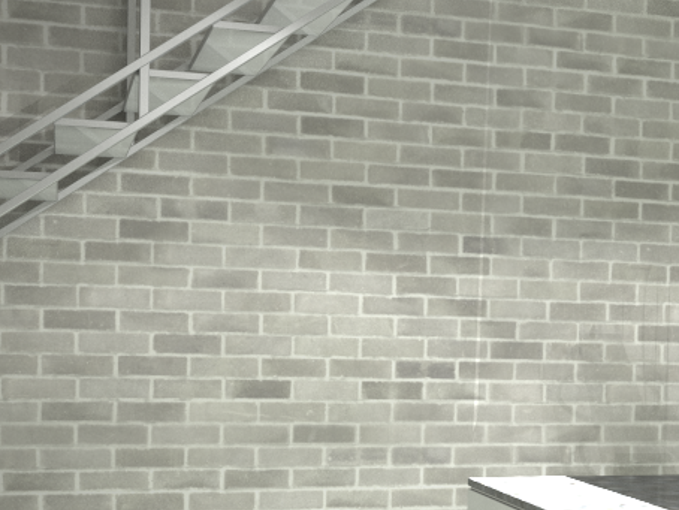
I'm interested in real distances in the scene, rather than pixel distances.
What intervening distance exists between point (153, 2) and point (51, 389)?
152 cm

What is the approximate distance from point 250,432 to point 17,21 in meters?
1.76

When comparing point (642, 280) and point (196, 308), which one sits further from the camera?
point (642, 280)

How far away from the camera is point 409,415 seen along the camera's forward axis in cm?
541

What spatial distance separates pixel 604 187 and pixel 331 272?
1.24 metres

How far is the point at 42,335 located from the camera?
514 cm

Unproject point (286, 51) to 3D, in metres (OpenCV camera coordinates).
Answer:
(-0.20, -0.78, 5.30)

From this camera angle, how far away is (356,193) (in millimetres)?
5404

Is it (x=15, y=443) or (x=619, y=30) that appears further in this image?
(x=619, y=30)

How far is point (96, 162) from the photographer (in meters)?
5.21

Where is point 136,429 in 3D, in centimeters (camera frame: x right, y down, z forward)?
(-77, 68, 519)

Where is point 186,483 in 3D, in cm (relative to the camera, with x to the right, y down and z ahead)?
(-59, 89, 522)

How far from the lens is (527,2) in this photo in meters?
5.58

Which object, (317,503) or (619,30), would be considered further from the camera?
(619,30)

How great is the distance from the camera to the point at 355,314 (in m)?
5.38

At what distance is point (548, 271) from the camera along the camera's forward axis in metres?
5.55

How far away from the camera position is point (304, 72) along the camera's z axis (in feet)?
17.7

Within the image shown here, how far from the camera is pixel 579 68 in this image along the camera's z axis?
5.62 m

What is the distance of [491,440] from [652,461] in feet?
2.46

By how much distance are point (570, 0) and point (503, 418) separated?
178cm

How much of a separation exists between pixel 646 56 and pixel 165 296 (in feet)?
7.46
